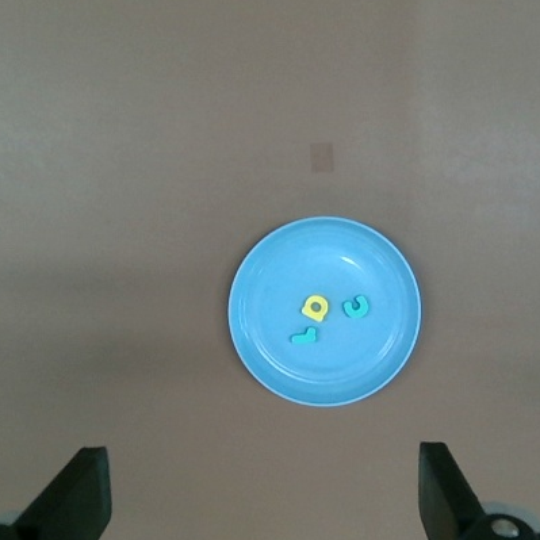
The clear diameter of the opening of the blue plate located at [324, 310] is 18.6 centimeters.
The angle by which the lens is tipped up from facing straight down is 7°.
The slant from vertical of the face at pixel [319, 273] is 90°.
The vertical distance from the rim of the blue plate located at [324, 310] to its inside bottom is 1.9 centimeters.
